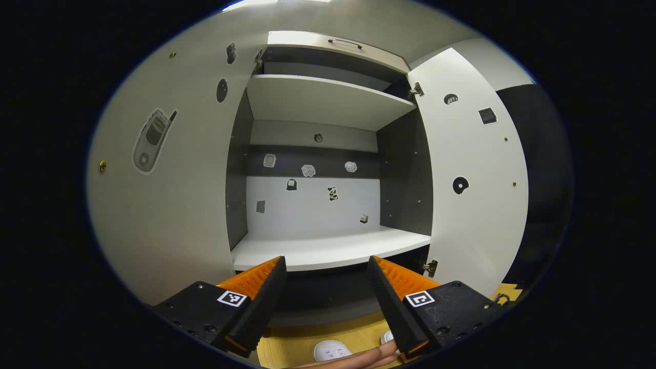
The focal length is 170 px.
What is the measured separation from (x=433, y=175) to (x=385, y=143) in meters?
0.261

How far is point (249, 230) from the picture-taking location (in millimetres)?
472

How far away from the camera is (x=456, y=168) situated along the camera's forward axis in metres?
0.283

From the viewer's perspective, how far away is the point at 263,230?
48.7 cm

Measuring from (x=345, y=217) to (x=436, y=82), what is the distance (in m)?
0.578

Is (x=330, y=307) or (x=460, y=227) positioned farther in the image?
(x=330, y=307)

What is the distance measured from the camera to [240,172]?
39.3cm

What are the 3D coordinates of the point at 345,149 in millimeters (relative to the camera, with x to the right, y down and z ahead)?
(61, -152, 563)

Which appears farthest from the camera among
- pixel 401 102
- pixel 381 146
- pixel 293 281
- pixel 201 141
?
pixel 381 146

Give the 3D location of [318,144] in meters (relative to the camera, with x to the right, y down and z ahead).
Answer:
(-0.032, -0.166, 0.539)

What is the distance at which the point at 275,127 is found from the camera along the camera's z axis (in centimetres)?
49.8

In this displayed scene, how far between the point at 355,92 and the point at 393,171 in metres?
0.316

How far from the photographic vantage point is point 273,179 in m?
0.499

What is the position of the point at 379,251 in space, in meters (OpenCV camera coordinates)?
(0.108, 0.152, 0.306)

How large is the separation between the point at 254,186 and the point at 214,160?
31.8cm

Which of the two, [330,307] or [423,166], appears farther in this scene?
[423,166]

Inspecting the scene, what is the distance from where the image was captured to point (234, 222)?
33.6cm

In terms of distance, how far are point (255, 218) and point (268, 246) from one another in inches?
6.57

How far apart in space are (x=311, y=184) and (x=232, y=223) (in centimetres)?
28.9

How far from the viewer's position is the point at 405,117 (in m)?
0.441

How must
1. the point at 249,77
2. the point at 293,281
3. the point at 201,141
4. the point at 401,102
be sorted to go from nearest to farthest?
the point at 201,141 < the point at 249,77 < the point at 401,102 < the point at 293,281

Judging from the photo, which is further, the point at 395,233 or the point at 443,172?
the point at 395,233

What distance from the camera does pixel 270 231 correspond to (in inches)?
19.41
